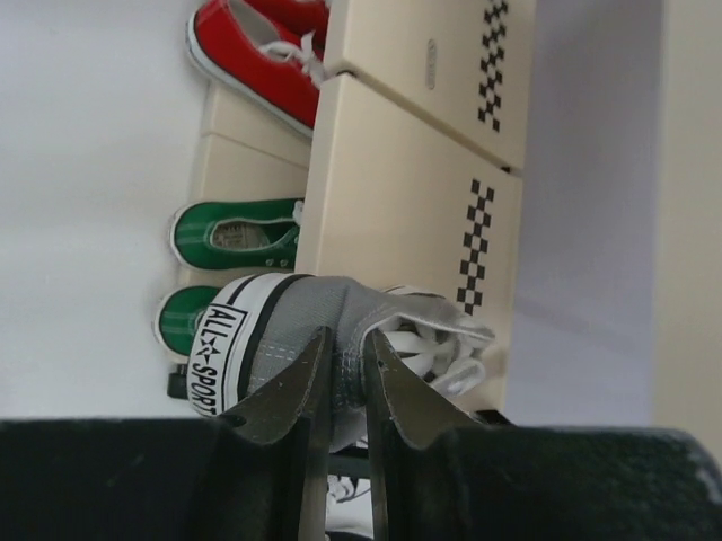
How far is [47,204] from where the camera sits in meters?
0.37

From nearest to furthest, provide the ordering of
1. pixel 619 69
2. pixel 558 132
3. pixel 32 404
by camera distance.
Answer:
pixel 32 404 → pixel 619 69 → pixel 558 132

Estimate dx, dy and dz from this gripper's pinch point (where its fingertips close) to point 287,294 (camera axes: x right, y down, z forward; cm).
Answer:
(-2.2, -1.3, 0.5)

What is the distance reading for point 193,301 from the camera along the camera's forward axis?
0.37 metres

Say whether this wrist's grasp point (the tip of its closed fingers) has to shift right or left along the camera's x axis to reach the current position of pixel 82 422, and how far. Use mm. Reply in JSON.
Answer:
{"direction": "left", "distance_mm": 18}

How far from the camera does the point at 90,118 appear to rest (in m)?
0.39

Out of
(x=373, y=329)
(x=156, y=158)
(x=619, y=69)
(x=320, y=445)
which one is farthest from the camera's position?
(x=619, y=69)

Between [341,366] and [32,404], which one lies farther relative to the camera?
[32,404]

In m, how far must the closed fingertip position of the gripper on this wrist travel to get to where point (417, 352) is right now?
0.03

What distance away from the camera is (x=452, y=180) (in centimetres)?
37.0

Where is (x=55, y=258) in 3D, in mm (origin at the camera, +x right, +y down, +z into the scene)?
(-260, -13, 372)

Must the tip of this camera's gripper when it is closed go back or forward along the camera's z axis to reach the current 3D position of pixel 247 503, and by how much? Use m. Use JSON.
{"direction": "back", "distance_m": 0.104}

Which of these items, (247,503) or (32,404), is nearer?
(247,503)

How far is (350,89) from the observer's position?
286mm

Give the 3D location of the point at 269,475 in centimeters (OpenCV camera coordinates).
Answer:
(-1.0, 2.2, 4.8)

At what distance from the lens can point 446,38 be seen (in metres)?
0.36

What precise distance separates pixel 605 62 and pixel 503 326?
32.7cm

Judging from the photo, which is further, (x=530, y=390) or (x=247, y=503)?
(x=530, y=390)

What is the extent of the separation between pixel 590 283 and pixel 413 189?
304 mm

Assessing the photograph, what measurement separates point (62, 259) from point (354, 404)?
0.35 m

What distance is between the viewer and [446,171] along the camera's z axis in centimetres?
36.3

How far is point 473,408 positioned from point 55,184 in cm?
39.7

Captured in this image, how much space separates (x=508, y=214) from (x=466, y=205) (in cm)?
7.1

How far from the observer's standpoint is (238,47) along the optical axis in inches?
15.53

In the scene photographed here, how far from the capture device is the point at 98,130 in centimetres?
39.2

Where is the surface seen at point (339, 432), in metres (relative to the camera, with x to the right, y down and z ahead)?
(-0.007, 0.048, 0.134)

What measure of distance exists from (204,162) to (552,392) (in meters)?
0.49
